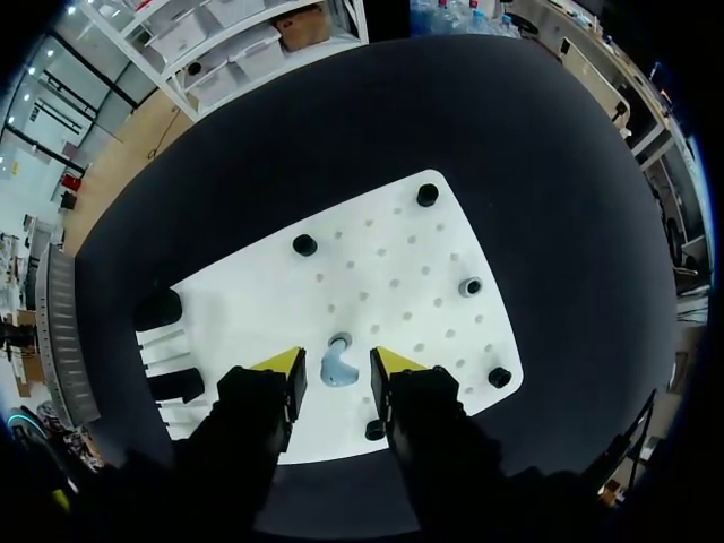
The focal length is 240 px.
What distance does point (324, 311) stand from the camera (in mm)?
138

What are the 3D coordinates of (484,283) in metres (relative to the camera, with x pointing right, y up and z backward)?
(0.082, -0.012, -0.127)

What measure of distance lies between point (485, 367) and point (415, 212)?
0.10 m

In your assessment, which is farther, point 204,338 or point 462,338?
point 204,338

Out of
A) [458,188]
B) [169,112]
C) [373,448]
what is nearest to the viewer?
[373,448]

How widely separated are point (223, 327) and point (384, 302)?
109mm

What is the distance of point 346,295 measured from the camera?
0.452ft

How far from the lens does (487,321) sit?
123mm

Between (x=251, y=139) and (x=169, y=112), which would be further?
(x=169, y=112)

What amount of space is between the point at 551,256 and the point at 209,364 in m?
0.26

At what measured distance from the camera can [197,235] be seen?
168 millimetres

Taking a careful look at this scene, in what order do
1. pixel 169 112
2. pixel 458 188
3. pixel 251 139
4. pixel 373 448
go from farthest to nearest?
pixel 169 112 > pixel 251 139 > pixel 458 188 > pixel 373 448

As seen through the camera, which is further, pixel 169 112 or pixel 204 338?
pixel 169 112

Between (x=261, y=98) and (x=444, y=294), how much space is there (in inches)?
9.47

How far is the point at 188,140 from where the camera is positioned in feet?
0.65

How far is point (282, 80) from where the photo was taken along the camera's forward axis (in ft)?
0.63

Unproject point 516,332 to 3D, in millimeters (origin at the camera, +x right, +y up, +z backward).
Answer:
(109, -44, -122)

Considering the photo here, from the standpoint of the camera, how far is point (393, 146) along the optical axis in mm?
156

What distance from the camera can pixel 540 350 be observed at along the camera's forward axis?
117 millimetres

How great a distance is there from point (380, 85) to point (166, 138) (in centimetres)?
205.1

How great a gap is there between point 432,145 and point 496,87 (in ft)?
0.41

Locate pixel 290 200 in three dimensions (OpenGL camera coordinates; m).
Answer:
(-0.040, 0.044, -0.159)

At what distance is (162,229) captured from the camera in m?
0.18
